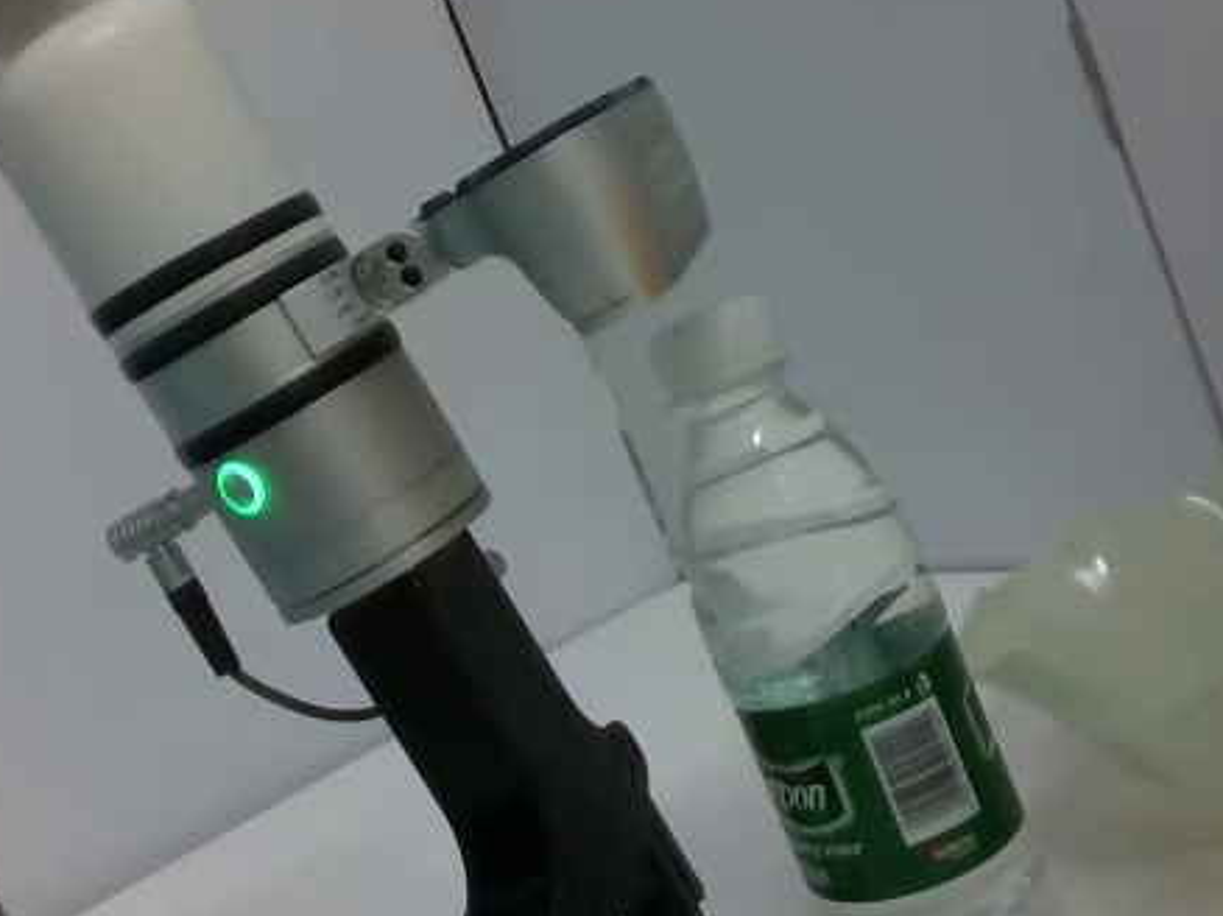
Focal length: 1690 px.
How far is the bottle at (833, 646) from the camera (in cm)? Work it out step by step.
True size: about 5.7 cm
Opposite edges: (728, 689), (943, 603)
Size in pixels = sqrt((943 - 728)^2 + (689 - 603)^2) = 232 px
Depth = focal length * true size / size in pixels = 1690 * 5.7 / 232 = 41.5 cm
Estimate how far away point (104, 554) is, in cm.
83.0
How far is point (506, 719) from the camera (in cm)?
37.6
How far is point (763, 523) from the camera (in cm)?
40.4
